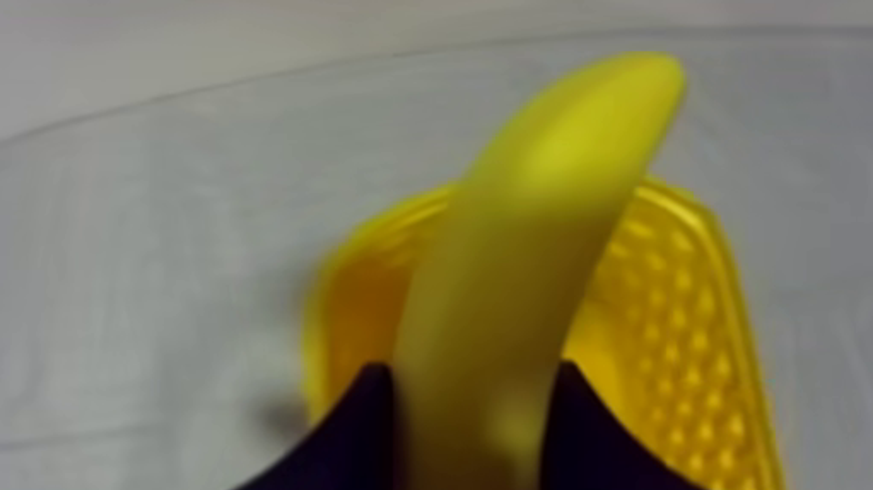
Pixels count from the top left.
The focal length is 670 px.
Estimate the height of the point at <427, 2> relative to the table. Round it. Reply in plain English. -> It's 4 centimeters up.
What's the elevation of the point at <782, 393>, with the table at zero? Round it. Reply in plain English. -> Its height is 0 centimeters.
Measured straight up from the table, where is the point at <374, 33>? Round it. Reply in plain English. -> Its height is 2 centimeters.
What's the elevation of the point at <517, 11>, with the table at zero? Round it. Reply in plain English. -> It's 3 centimeters up.
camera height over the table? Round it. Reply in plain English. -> The camera is at 35 centimeters.
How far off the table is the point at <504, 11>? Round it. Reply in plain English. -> Its height is 3 centimeters.
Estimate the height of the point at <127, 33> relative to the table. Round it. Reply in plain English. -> It's 6 centimeters up.
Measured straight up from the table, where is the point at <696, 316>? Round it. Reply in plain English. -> It's 7 centimeters up.
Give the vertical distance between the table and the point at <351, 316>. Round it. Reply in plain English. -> Its height is 9 centimeters.
